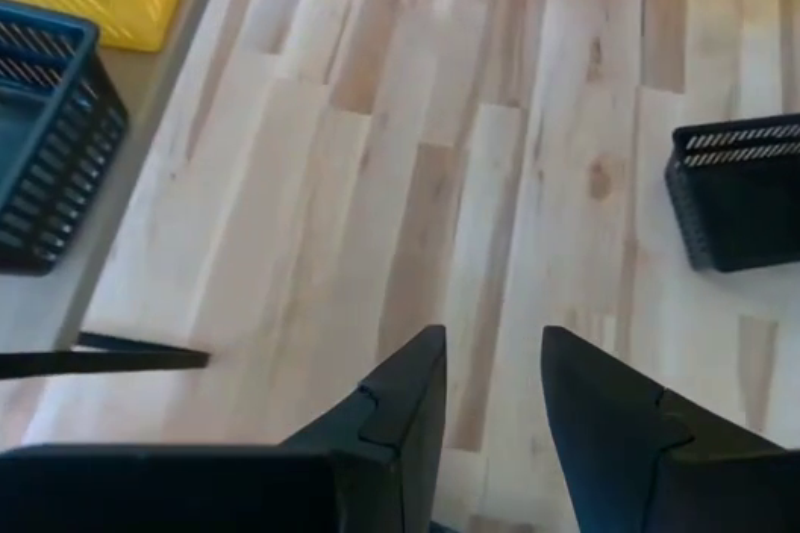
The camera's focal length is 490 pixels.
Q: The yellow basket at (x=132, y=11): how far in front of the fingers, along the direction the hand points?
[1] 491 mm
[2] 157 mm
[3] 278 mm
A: [2] 157 mm
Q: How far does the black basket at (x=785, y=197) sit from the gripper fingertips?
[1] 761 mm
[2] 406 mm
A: [2] 406 mm
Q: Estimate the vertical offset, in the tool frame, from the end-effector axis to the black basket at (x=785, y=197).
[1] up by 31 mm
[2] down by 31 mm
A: [2] down by 31 mm
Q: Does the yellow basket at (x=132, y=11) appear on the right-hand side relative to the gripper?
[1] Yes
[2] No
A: [2] No
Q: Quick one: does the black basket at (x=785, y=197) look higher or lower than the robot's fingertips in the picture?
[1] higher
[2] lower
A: [1] higher
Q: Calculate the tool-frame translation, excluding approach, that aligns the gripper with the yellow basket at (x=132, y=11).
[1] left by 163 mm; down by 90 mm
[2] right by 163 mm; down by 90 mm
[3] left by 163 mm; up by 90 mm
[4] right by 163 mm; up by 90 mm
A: [3] left by 163 mm; up by 90 mm
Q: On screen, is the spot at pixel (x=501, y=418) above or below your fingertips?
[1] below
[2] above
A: [1] below
